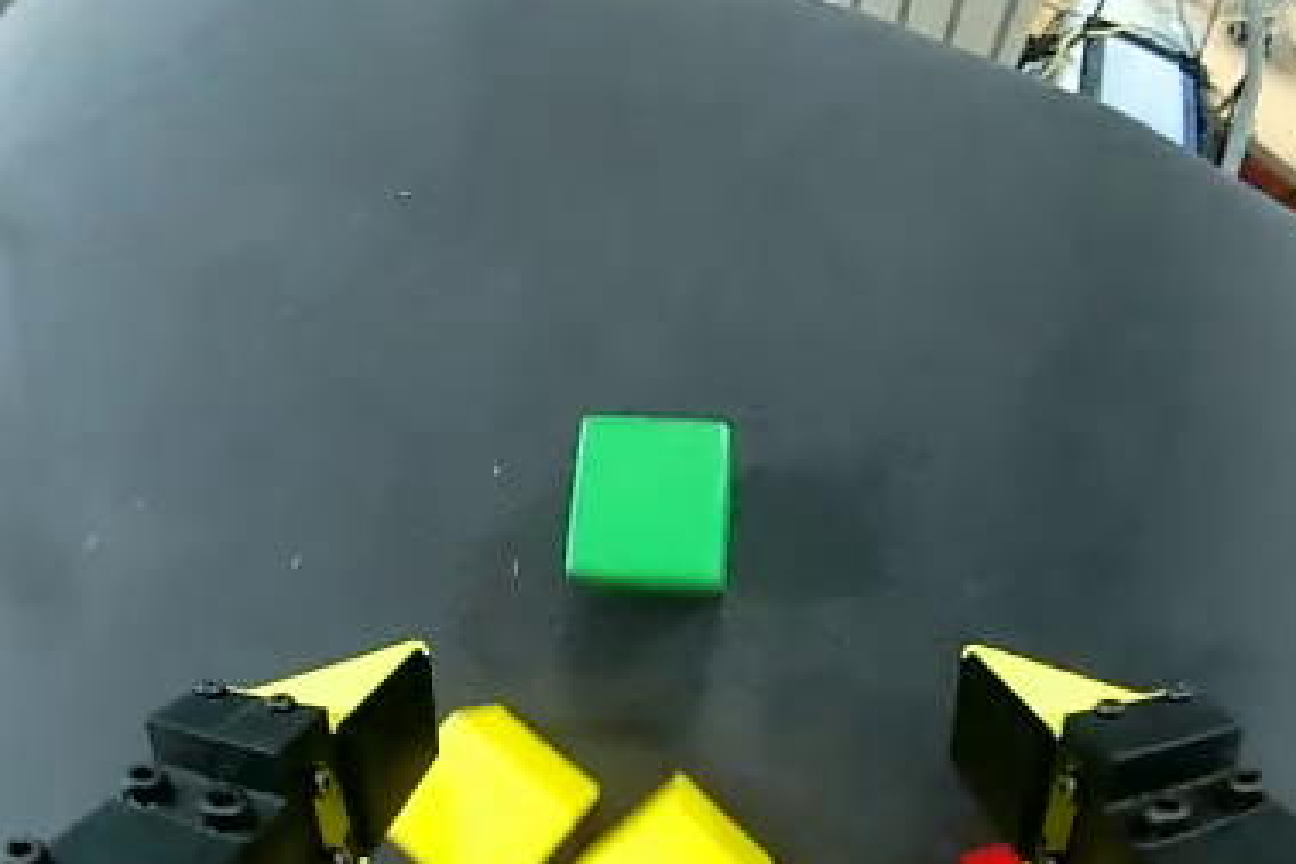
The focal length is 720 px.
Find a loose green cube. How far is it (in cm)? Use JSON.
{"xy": [656, 502], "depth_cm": 13.7}
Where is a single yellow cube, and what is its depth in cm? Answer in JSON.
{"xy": [492, 804], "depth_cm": 11.7}
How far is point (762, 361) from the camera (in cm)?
17.8
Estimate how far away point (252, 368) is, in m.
0.187
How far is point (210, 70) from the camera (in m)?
0.240
